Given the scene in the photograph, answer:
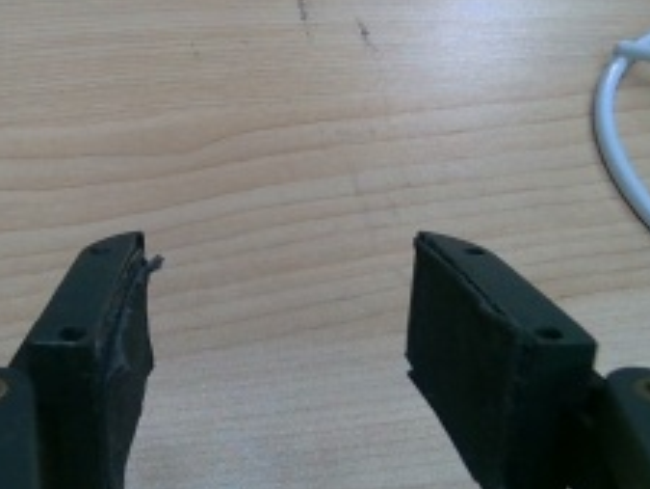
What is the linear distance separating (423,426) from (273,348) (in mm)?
41

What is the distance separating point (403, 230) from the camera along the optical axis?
0.627 feet

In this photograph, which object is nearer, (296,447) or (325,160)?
(296,447)

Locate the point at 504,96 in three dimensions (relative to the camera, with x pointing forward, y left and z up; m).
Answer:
(0.230, -0.060, 0.051)

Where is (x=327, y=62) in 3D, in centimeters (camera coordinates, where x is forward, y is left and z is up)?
(22.6, 0.0, 6.4)

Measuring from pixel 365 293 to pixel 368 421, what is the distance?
1.40 inches

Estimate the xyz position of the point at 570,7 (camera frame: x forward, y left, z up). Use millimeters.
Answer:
(264, -94, 92)

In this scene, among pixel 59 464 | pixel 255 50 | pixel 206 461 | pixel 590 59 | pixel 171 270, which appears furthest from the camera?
pixel 590 59

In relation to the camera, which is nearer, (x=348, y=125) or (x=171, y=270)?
(x=171, y=270)

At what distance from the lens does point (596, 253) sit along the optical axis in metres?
0.198

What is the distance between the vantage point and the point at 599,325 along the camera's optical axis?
0.184 m

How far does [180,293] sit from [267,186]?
1.77 inches

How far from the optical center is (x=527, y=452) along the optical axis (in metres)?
0.080

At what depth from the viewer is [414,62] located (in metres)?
0.232

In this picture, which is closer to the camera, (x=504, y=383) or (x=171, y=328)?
(x=504, y=383)

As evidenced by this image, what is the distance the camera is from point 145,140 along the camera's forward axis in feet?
0.636

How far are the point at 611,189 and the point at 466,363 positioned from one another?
0.146m

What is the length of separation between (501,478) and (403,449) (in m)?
0.076

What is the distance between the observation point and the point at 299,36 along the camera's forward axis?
9.11 inches

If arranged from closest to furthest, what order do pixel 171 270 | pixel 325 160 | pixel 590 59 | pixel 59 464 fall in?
pixel 59 464 → pixel 171 270 → pixel 325 160 → pixel 590 59

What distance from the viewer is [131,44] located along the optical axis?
21.6cm

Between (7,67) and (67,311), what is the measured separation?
16.4cm

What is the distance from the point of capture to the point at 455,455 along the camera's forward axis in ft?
0.515
